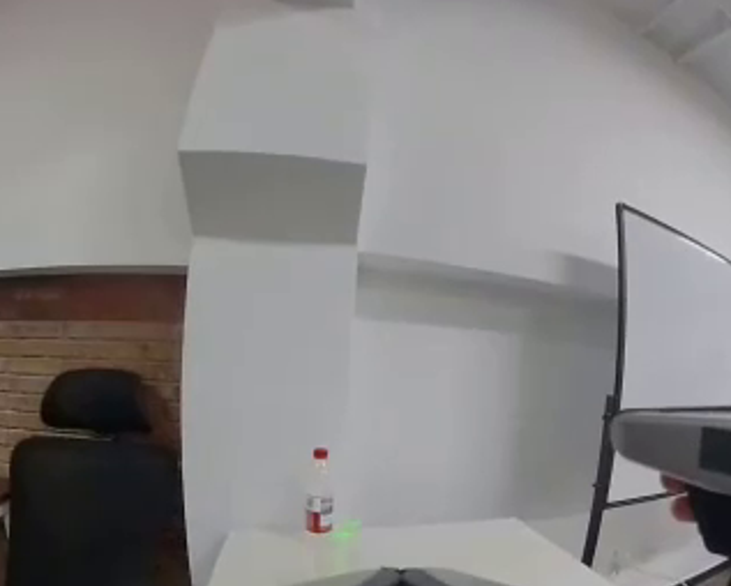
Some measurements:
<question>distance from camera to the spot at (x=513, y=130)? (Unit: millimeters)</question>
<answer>Around 1081mm.</answer>
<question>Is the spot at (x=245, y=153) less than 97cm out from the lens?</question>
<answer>Yep.</answer>
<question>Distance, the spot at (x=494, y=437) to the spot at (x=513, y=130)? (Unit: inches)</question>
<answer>Around 38.9in.</answer>
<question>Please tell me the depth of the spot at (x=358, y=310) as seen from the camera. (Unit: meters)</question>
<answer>Around 1.004m.</answer>
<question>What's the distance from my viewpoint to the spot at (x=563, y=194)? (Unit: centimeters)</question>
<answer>Around 107.5cm.</answer>
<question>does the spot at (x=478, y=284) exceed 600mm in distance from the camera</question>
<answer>Yep.</answer>
